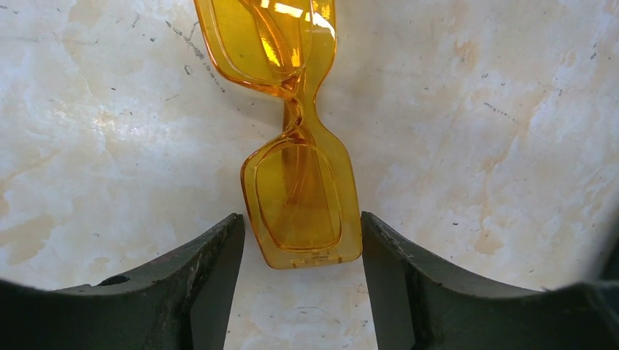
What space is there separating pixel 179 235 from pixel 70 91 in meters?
0.07

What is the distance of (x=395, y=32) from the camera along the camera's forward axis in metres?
0.14

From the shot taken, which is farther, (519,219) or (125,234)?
(519,219)

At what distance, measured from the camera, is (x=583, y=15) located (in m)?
0.15

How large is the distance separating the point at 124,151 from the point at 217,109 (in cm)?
4.3

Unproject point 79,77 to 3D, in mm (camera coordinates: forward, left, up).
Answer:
(119, 88, 38)

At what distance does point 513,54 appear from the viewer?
15.0cm

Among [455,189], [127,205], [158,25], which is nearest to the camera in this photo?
[158,25]

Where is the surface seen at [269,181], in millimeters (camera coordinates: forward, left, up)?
(132, 17, -2)

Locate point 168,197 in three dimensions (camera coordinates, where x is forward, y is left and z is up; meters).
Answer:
(0.143, 0.064, -0.009)

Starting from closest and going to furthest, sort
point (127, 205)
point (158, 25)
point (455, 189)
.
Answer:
point (158, 25) → point (127, 205) → point (455, 189)

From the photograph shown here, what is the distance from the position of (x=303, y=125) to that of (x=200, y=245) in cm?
6.0

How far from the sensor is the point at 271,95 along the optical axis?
0.14m

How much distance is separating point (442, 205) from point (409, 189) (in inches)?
0.93

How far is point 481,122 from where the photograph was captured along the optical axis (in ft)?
0.52

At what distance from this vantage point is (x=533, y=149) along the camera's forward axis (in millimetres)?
172

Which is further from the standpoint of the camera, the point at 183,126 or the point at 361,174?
the point at 361,174

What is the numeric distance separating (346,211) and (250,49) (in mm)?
77

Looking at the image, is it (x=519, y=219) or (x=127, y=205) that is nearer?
(x=127, y=205)

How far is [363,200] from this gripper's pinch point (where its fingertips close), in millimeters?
35

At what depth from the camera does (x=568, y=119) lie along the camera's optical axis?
16.9 cm

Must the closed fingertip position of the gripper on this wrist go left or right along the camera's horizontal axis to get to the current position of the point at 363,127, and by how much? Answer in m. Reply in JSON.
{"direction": "right", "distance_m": 0.029}

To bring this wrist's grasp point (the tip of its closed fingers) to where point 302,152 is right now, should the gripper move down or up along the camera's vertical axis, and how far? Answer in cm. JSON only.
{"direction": "up", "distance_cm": 3.1}

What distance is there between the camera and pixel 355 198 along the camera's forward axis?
0.14m

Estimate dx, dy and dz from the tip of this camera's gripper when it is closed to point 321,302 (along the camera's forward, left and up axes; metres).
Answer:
(0.033, -0.011, -0.052)

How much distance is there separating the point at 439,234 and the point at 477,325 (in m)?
0.14

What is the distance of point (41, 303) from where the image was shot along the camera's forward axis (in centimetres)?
4.0
